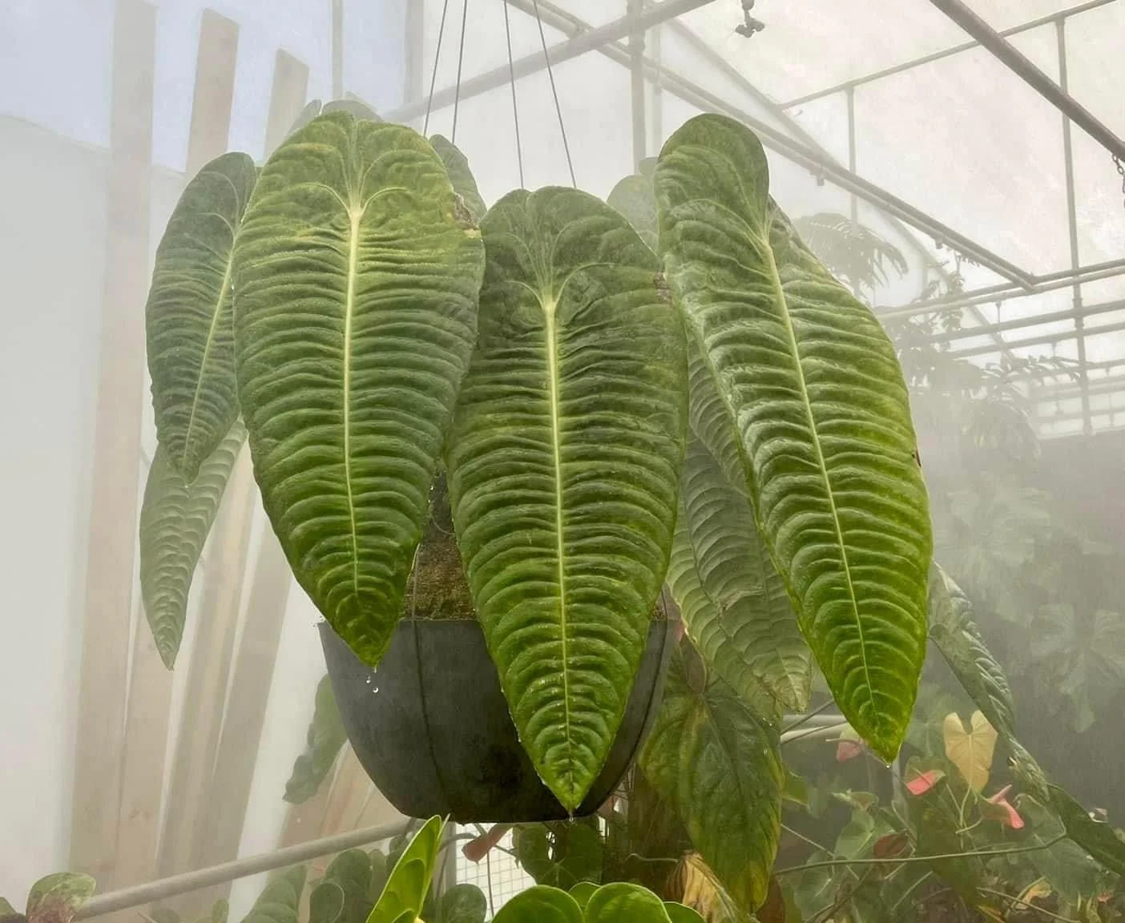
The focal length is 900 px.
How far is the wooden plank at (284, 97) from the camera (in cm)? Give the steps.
Endpoints: (279, 50), (266, 158)
True size ≈ 19.9 cm
Size in the image = sqrt((279 - 266)^2 + (158 - 50)^2) = 109 px
Distance = focal length * true size / size in the image = 900 * 19.9 / 109 = 164.3 cm
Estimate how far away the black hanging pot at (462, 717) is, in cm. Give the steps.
Endpoints: (328, 675), (665, 675)
True size ≈ 23.4 cm
Size in the image = 665 - 328 = 337 px
Distance = focal length * true size / size in the image = 900 * 23.4 / 337 = 62.5 cm
